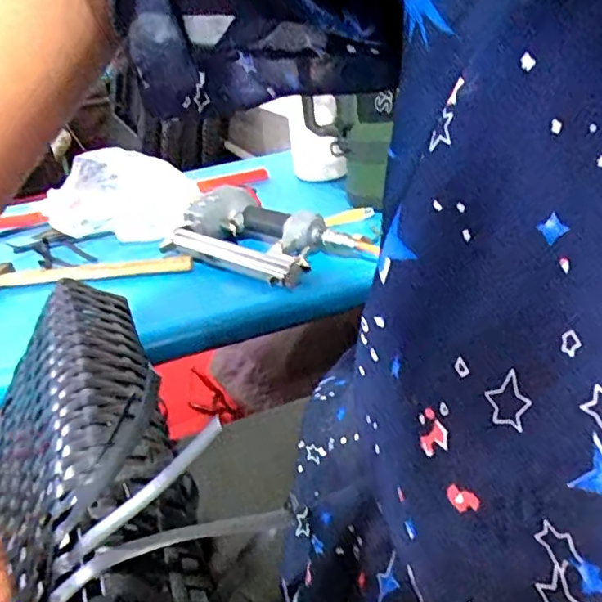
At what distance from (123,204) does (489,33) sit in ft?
2.87

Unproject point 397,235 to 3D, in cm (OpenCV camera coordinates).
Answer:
(3.5, -2.4, 20.5)

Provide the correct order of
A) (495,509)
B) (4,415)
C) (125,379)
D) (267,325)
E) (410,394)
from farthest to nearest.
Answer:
(267,325)
(4,415)
(125,379)
(410,394)
(495,509)

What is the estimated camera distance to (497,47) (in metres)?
0.16

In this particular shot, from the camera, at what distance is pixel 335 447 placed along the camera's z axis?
1.242ft

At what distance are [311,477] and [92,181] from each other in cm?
69.6

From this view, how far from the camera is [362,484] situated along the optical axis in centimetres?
32.0

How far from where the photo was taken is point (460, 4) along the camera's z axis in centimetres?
17.2

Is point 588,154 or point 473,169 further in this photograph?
point 473,169

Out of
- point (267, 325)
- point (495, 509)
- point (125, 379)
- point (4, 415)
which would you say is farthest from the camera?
point (267, 325)

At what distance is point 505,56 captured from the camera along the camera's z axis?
0.16 meters

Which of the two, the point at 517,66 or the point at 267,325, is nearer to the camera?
the point at 517,66

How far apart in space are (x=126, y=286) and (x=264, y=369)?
17.67 inches

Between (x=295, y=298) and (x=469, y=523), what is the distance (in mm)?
506

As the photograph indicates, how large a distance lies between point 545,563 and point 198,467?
33.4 cm

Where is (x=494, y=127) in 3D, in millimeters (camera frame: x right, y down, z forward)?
(58, -52, 168)

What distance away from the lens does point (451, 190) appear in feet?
0.60

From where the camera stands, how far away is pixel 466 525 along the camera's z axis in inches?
6.96

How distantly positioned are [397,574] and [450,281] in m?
0.16

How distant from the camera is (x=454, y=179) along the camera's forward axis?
0.596 feet

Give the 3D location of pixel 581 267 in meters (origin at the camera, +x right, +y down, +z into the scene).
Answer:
(0.073, -0.009, 0.147)

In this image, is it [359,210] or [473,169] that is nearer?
[473,169]

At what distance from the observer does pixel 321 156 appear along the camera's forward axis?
3.287 ft
